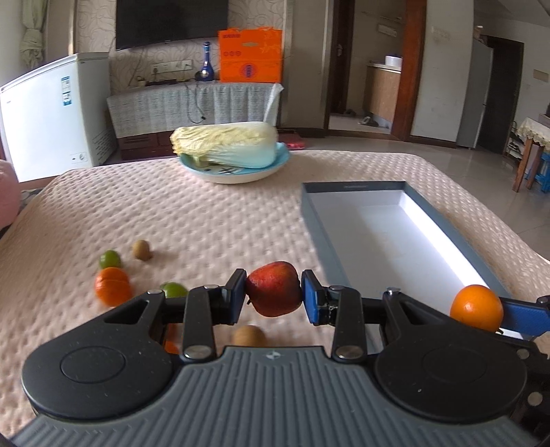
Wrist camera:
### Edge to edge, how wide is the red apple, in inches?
1.1 inches.

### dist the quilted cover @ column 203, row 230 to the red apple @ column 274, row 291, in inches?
8.1 inches.

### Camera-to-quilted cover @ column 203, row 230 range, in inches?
12.4 inches.

